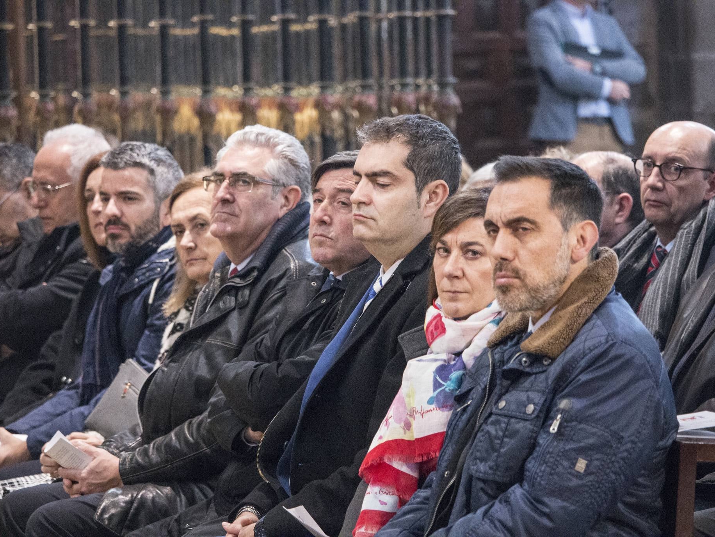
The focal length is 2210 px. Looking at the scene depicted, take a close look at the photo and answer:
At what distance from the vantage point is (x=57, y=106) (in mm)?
12879

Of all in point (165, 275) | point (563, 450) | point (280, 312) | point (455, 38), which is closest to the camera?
point (563, 450)

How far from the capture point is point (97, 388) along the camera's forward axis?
27.9ft

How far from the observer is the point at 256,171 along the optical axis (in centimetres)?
719

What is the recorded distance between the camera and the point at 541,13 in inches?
522

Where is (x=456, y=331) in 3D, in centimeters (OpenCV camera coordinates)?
(22, 14, 489)

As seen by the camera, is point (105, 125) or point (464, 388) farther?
point (105, 125)

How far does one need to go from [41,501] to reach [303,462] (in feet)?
6.53

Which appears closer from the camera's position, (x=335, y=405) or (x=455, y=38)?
(x=335, y=405)

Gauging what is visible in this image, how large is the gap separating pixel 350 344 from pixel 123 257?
129 inches

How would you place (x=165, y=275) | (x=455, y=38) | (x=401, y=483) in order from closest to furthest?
1. (x=401, y=483)
2. (x=165, y=275)
3. (x=455, y=38)

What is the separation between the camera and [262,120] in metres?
12.1

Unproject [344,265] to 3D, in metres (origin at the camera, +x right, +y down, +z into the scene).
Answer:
(-0.04, -0.01, 6.25)

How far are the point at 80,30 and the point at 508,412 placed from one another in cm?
863

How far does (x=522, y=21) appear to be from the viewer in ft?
48.3

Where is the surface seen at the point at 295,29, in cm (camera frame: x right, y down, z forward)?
(-34, -131, 1216)

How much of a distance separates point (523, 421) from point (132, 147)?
16.4 feet

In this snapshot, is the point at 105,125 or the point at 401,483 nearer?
the point at 401,483

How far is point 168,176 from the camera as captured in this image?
29.9ft

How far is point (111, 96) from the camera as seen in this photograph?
12.5m

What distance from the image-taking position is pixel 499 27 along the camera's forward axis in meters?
14.7

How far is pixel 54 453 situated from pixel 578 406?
306 cm

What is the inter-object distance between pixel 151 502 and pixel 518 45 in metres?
8.57
